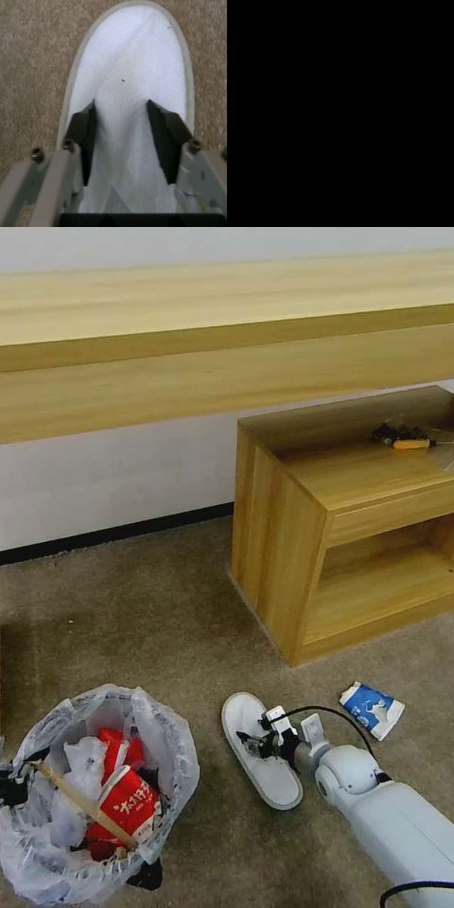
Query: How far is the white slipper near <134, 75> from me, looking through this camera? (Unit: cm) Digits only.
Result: 13.1
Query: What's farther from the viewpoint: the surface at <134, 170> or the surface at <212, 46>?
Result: surface at <212, 46>
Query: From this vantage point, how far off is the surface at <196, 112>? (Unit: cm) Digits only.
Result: 12.7
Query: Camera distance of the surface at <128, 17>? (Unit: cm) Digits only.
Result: 14.9
